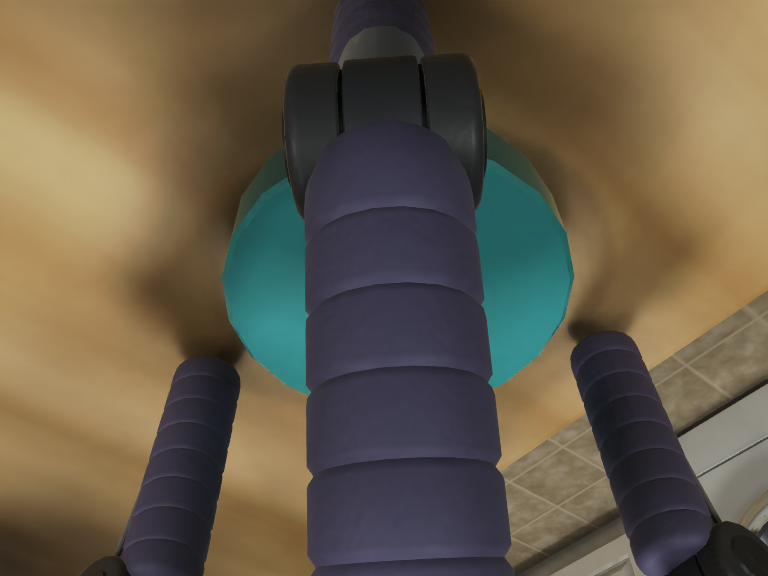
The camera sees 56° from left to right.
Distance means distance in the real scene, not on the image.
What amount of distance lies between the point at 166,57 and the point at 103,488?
121 millimetres

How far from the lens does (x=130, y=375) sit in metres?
0.161

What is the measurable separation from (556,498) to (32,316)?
1.638 meters

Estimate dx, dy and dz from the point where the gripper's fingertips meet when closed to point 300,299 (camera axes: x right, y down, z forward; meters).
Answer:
(-0.018, 0.001, -0.002)

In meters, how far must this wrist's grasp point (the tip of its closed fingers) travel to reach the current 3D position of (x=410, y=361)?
0.085

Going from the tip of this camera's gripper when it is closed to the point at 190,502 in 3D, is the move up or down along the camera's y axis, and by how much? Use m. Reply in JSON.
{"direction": "down", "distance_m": 0.035}

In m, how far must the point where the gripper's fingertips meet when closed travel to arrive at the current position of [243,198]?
0.033

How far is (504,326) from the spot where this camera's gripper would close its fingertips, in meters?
0.021

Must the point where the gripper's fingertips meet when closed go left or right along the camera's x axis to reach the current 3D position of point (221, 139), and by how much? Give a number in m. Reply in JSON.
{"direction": "left", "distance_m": 0.031}

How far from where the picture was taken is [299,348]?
13.9 centimetres

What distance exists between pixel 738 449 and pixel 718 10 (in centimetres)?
144.5

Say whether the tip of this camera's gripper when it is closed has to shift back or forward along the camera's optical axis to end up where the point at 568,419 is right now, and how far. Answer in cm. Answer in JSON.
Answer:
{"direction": "forward", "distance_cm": 4.1}

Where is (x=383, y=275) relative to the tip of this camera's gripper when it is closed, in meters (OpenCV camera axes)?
(-0.003, -0.002, -0.083)

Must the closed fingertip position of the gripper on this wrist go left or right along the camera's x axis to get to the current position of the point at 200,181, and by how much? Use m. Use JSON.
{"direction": "left", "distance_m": 0.036}

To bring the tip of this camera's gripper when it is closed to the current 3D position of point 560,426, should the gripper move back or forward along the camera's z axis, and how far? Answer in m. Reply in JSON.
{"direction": "forward", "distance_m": 0.043}

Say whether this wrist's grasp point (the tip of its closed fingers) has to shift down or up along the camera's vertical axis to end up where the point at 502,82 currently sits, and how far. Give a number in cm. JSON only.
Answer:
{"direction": "up", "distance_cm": 3.5}

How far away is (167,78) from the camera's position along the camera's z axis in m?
0.117

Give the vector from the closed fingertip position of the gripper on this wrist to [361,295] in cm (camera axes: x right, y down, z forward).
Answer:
(-0.4, -0.1, -8.3)

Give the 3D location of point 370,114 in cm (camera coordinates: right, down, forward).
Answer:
(-0.1, -1.4, 5.7)

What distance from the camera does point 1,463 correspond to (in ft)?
0.590
